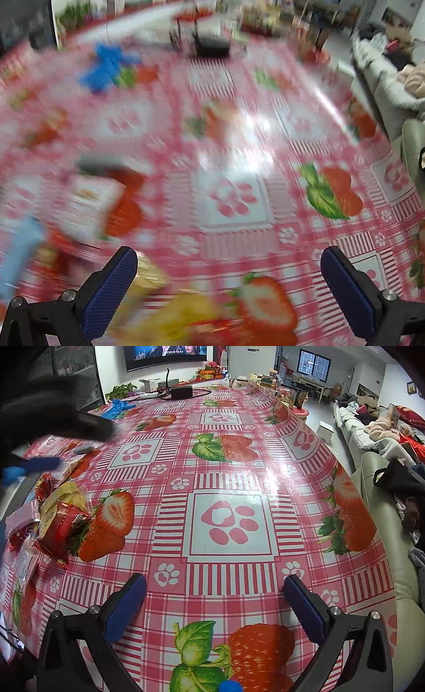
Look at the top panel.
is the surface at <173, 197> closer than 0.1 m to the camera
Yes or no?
No.

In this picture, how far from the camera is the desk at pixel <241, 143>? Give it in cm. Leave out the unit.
26.9

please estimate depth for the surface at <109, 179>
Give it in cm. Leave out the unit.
19.6

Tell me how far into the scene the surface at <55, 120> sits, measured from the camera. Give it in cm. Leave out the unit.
26.7

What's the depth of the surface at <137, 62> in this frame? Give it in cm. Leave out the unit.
38.4

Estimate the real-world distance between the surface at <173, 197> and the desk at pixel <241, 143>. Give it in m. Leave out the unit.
0.111

